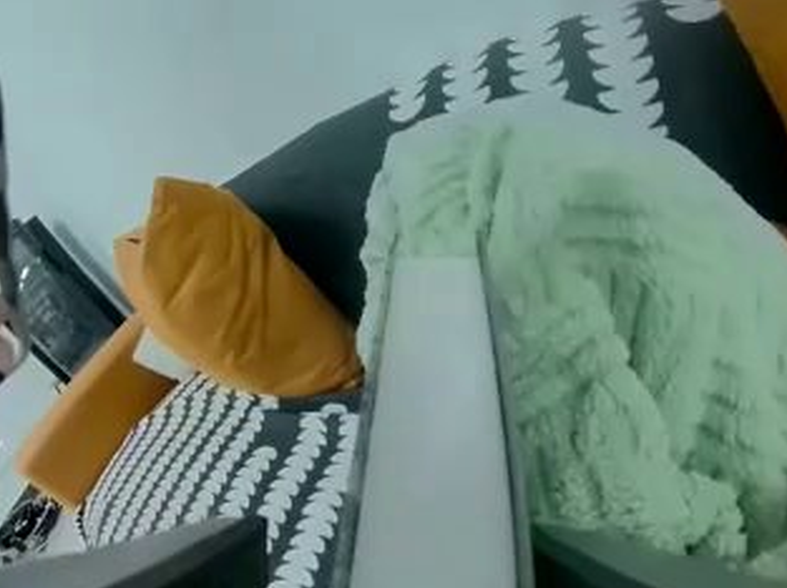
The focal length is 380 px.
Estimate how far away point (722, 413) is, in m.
0.120
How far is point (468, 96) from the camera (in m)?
0.304
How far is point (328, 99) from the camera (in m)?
0.434
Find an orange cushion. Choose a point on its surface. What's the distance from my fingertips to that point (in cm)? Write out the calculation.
Where the fingertips would meet: pixel (369, 520), depth ≈ 10.7 cm
Orange cushion: pixel (207, 275), depth ≈ 37.4 cm
Ahead = object depth - fingertip depth = 37.4 - 10.7 = 26.7 cm
Right of the fingertips ≈ -18.7 cm
Down from the fingertips ≈ -12.2 cm
Distance = √(ahead² + right² + down²) = √(26.7² + (-18.7)² + (-12.2)²) = 34.8 cm
